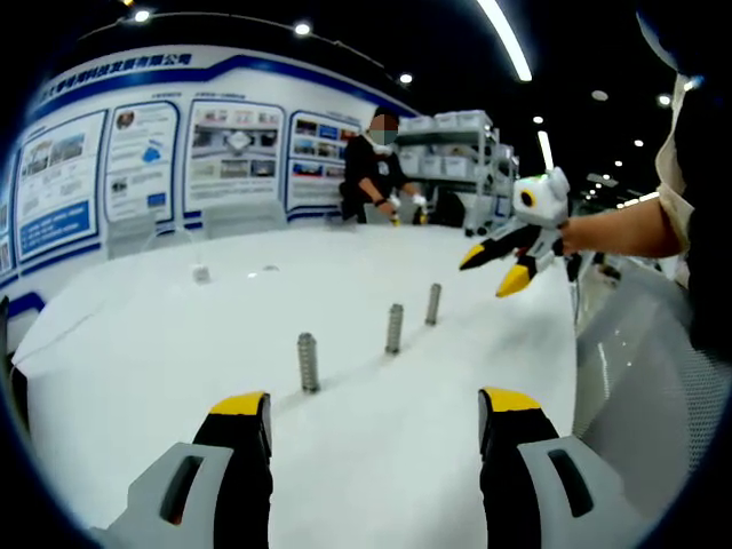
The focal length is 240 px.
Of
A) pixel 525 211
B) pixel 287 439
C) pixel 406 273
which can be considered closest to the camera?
pixel 287 439

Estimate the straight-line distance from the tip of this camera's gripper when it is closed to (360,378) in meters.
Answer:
0.109

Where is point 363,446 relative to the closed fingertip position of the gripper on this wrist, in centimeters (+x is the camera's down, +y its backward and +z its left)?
(6.1, -2.9, 0.8)

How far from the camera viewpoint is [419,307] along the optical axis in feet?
1.245

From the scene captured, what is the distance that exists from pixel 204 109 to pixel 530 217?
2339 millimetres

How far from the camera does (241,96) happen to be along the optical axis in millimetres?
1483

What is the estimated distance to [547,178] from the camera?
238mm

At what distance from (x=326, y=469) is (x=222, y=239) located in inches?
39.82

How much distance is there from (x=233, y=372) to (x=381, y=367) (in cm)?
15.0

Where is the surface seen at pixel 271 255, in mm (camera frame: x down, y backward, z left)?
(-67, -633, 272)

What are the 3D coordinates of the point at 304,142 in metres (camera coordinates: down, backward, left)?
(-1.398, -2.126, 0.659)

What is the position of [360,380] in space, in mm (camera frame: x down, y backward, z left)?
(95, -215, 8)

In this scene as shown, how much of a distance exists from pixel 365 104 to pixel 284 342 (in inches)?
124.08

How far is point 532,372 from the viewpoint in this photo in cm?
21.7

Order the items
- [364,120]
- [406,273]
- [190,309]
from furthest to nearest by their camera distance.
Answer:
[364,120] → [406,273] → [190,309]

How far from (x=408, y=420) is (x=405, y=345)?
0.110 meters

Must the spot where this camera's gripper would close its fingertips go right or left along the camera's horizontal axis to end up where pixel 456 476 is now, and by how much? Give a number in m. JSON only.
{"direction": "right", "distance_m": 0.056}

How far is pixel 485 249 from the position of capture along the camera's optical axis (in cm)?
29.8

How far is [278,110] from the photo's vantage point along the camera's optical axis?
179.0cm

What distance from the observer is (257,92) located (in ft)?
5.135

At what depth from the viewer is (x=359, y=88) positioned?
2313mm

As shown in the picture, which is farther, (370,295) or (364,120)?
(364,120)

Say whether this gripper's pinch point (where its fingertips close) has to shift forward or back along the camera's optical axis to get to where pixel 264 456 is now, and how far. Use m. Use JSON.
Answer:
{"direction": "back", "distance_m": 0.047}

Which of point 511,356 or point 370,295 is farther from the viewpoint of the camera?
point 370,295

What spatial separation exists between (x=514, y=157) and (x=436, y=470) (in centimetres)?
417.1

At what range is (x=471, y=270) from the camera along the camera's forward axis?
23.87 inches

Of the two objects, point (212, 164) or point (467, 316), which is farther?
point (212, 164)
